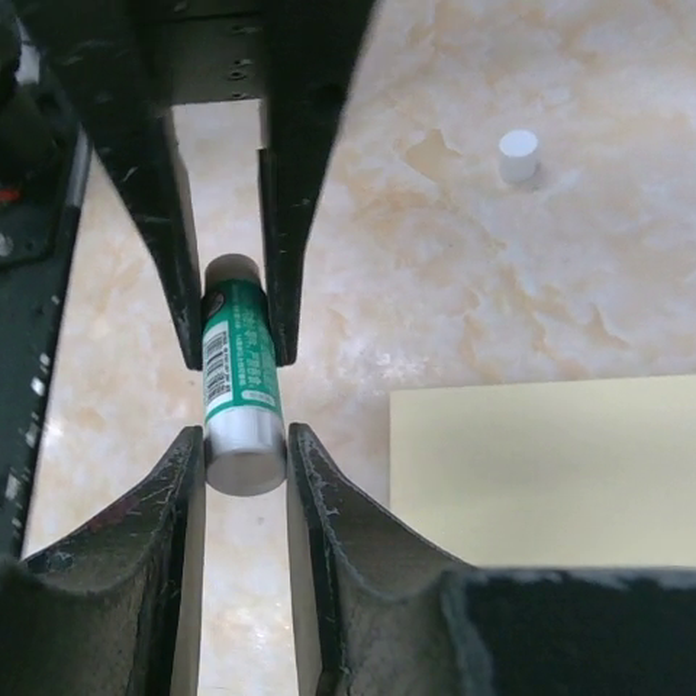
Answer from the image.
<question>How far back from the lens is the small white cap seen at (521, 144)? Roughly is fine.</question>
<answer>13 inches</answer>
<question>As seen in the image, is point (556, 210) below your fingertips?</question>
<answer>no</answer>
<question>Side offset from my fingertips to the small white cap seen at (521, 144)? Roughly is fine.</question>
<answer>right: 6 inches</answer>
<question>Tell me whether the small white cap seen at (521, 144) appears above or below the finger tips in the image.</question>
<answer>above</answer>
